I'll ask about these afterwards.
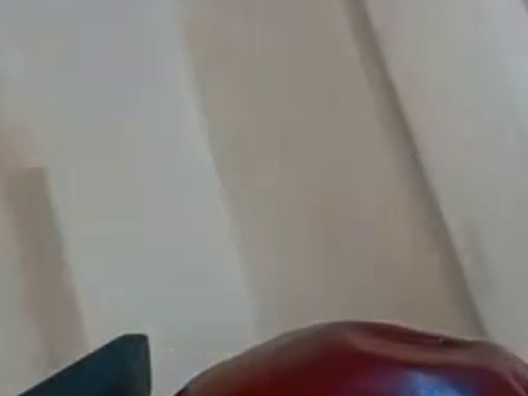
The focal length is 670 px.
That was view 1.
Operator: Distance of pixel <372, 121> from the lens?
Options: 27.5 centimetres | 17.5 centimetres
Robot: 17.5 centimetres
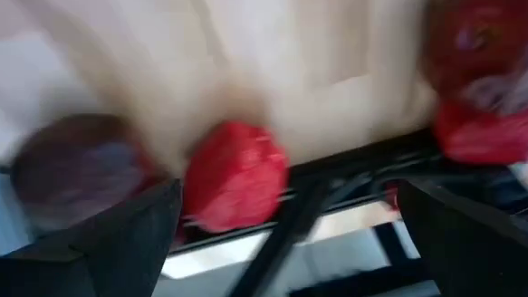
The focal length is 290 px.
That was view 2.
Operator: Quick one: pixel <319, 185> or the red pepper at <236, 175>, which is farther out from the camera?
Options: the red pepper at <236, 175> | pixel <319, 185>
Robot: pixel <319, 185>
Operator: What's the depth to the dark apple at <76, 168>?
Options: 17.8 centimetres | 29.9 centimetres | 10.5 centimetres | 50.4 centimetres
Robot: 17.8 centimetres
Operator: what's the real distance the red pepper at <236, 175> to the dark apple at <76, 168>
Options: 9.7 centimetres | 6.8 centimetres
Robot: 9.7 centimetres
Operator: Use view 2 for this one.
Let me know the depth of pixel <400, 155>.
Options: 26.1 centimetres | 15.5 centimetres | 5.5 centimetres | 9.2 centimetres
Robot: 26.1 centimetres
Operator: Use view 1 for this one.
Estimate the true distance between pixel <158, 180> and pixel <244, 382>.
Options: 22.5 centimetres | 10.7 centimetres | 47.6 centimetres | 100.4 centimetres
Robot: 10.7 centimetres
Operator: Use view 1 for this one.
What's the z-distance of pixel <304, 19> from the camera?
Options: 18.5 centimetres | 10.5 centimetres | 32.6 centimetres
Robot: 18.5 centimetres
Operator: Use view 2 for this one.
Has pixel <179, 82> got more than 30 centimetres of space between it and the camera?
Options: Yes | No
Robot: No
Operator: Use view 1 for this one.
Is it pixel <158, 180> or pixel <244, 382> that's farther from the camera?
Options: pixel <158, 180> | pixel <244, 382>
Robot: pixel <158, 180>
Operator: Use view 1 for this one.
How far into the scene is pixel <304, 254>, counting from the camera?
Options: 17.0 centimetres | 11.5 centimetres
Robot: 17.0 centimetres
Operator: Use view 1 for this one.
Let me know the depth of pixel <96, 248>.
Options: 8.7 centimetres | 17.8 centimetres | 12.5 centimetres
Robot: 17.8 centimetres
